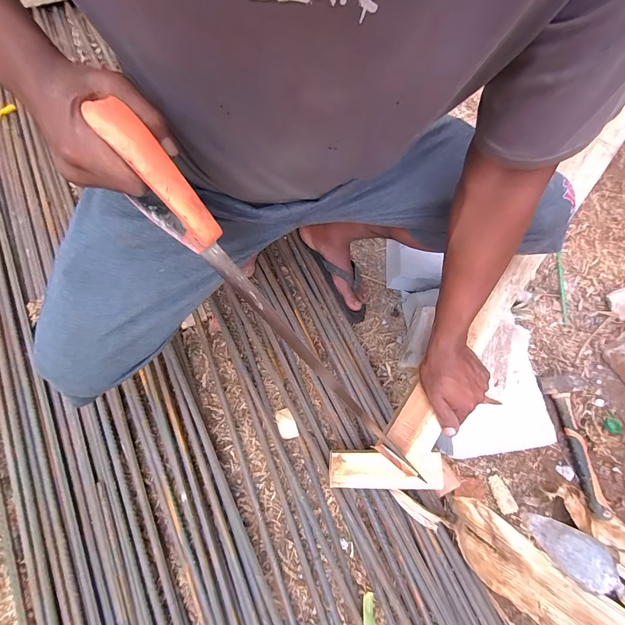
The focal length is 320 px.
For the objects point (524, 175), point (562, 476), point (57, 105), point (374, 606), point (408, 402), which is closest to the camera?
point (57, 105)

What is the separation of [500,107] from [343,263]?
45.3cm

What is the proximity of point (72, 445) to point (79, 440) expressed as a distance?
12 mm

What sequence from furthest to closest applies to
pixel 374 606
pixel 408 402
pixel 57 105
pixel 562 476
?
pixel 562 476 > pixel 374 606 > pixel 408 402 > pixel 57 105

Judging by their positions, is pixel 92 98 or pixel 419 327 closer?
pixel 92 98

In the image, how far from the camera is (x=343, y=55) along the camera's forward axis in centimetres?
19.6

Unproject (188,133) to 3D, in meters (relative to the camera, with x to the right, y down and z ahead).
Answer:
(-0.111, -0.160, 0.288)

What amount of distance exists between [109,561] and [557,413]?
93.7cm

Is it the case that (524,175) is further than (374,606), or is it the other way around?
(374,606)

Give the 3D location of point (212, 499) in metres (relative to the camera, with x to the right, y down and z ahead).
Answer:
(-0.184, 0.345, 0.595)

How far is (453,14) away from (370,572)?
29.96 inches

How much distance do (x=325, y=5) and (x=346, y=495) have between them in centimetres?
67.4

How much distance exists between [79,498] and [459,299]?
0.71 metres

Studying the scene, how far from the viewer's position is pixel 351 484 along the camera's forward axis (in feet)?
1.84

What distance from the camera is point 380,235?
0.62m

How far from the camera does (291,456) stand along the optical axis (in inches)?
25.80

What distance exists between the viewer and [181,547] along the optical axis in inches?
22.42

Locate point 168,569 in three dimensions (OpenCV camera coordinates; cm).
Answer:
(-25.3, 45.2, 56.6)

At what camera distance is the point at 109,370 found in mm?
416

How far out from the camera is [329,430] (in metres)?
0.67

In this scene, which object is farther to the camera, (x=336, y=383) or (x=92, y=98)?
(x=336, y=383)

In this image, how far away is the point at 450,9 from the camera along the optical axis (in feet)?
0.56

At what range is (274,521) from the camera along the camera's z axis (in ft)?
2.01
